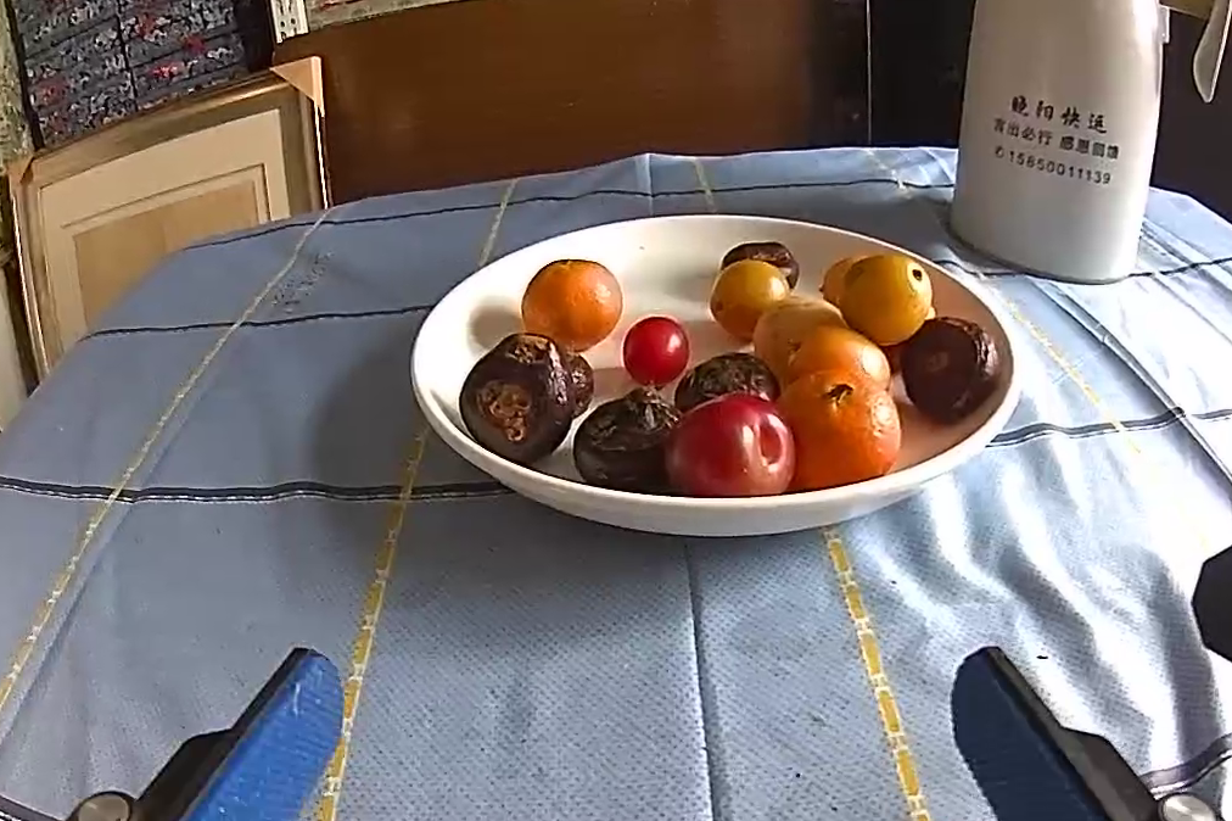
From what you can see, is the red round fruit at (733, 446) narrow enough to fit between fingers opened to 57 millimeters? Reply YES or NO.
YES.
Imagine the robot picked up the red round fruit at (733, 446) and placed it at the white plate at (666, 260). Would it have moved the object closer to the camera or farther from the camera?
farther
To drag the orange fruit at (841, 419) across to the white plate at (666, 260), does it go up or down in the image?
up
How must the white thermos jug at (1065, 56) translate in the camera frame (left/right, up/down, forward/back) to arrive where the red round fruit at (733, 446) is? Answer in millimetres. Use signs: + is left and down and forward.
+224, +232, -129
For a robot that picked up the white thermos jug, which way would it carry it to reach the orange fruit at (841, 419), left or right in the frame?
left
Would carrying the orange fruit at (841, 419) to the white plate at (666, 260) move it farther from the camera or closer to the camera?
farther
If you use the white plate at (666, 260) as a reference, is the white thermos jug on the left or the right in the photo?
right
